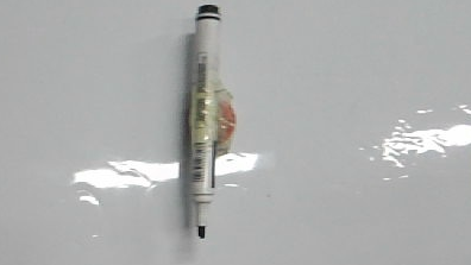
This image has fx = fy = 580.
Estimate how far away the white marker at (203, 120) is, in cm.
33.9
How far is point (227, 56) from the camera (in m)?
0.37
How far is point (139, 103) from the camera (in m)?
0.36
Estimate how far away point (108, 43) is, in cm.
35.6
